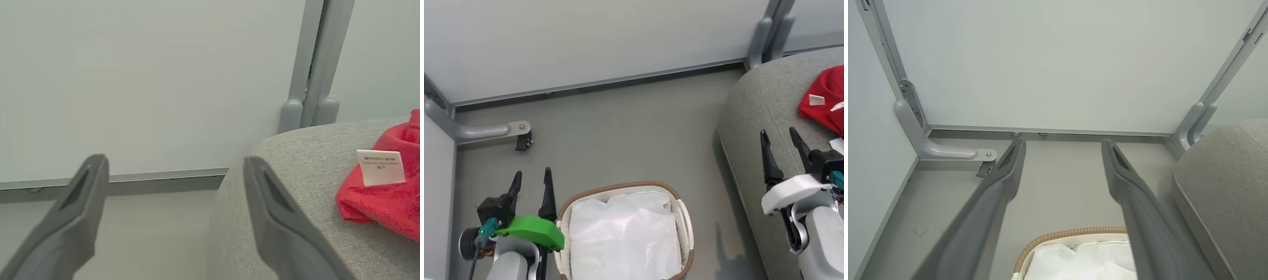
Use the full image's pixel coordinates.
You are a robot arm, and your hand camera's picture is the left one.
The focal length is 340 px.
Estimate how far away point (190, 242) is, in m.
0.658
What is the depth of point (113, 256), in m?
0.643
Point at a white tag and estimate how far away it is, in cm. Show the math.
Pixel: (379, 167)
Edge pixels: (379, 150), (382, 184)
Apparent size = √((382 - 379)² + (184 - 150)²) = 34 px
Real size ≈ 2.3 cm
Distance from the camera = focal length · real size / apparent size = 340 · 2.3 / 34 = 23.0 cm
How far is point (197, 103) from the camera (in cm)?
63.0
